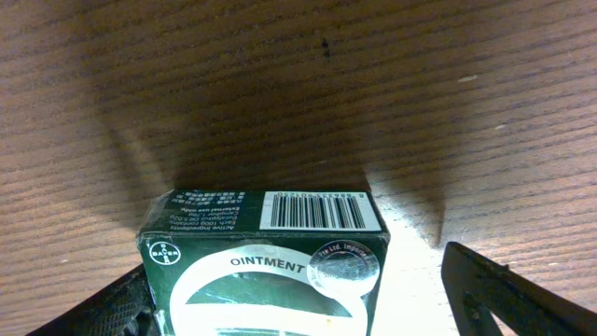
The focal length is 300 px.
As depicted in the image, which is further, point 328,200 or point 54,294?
point 54,294

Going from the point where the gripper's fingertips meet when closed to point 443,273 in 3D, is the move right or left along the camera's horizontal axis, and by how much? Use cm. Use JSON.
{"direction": "right", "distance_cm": 4.3}

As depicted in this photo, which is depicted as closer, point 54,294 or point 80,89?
point 80,89

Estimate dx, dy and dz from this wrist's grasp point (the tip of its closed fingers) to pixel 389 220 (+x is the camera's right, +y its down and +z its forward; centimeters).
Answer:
(3.1, -1.7, 0.4)

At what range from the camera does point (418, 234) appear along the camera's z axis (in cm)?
10.1

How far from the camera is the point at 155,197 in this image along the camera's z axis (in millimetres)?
98

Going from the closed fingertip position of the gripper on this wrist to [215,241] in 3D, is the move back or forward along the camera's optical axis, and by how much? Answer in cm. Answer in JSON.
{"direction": "back", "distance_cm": 2.0}

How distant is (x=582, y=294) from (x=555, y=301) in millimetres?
74

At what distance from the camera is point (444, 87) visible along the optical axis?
0.267 ft

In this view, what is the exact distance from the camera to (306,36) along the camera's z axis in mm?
77

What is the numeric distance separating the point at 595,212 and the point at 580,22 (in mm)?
60

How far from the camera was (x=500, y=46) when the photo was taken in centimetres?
7.7

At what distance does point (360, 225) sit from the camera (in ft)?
0.25

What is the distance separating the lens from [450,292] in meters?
0.08

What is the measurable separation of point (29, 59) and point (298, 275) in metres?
0.09

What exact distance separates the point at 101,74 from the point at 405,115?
0.279ft

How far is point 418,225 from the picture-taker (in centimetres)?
9.9

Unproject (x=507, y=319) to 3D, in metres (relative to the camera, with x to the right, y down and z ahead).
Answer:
(0.045, 0.033, 0.064)

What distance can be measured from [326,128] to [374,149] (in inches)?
0.62

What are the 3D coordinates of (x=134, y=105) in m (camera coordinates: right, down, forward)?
(-0.046, -0.018, 0.086)

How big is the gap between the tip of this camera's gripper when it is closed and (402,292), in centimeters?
4.4

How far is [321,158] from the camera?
0.09 metres

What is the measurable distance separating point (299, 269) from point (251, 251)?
0.043ft

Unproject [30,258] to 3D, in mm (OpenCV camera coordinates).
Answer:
(-97, 34, 110)

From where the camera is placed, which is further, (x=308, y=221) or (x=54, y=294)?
(x=54, y=294)
